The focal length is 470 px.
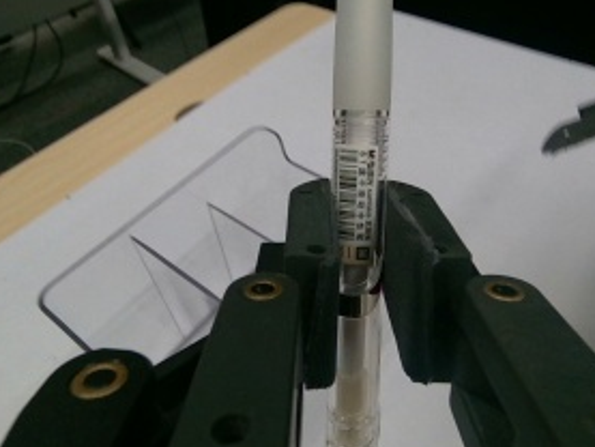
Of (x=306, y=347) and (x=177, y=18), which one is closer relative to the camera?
(x=306, y=347)

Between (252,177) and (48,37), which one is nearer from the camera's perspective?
(252,177)

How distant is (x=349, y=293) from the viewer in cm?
9.9

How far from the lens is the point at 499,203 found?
1.072 ft

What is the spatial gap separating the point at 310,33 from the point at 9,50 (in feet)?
6.075

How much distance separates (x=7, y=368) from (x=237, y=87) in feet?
0.960

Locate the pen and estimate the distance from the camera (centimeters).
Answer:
(361, 121), 9.1 centimeters

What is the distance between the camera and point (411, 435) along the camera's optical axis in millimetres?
232

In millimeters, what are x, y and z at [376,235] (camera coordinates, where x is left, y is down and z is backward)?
(-17, 2, -97)

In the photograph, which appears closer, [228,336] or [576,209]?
[228,336]

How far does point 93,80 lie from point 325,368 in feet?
6.097

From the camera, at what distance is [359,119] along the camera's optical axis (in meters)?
0.091

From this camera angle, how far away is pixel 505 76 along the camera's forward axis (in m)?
0.429

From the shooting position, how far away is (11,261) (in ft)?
1.081

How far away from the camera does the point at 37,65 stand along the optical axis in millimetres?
1790

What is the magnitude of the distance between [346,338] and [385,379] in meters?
0.167

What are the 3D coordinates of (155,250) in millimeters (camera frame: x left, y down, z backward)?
(65, 12, -218)

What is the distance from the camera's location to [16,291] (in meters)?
0.312
